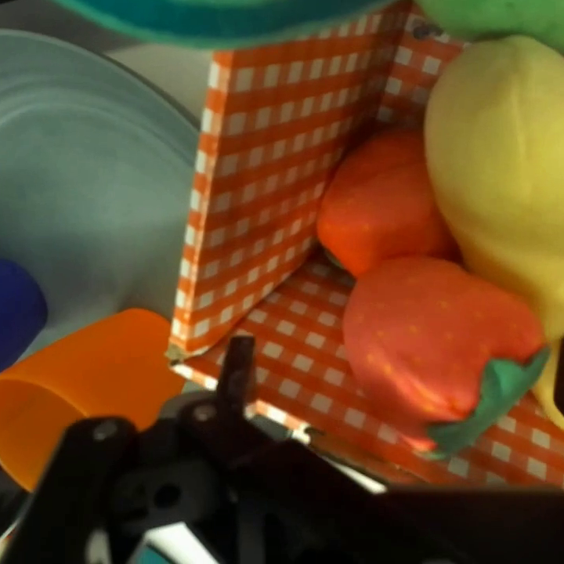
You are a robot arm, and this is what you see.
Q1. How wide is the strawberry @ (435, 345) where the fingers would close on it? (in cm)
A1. 5.2cm

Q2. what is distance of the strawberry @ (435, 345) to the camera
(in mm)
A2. 140mm

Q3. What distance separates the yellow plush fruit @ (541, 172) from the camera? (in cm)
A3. 12.6cm

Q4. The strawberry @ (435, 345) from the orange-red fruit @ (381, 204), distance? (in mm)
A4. 50mm

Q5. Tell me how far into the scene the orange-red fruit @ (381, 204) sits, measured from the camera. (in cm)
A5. 17.1cm

